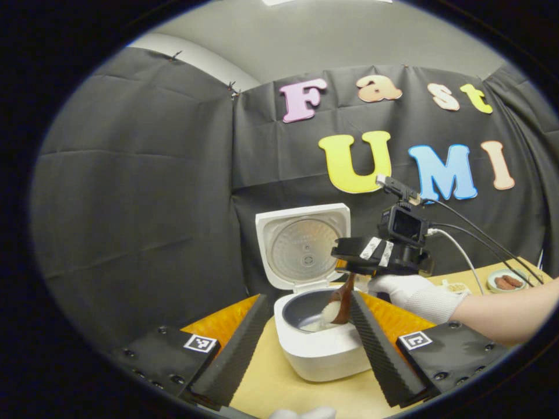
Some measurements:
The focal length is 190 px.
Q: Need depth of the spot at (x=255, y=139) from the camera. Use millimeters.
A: Depth: 1064 mm.
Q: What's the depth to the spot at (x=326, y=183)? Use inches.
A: Around 36.0 in.
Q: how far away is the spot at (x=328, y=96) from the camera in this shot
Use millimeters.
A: Approximately 901 mm.
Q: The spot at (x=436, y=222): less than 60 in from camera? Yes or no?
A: yes
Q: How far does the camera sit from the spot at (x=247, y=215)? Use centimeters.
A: Maybe 106.8 cm.
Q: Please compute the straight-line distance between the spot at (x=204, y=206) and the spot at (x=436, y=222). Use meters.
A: About 1.202 m.
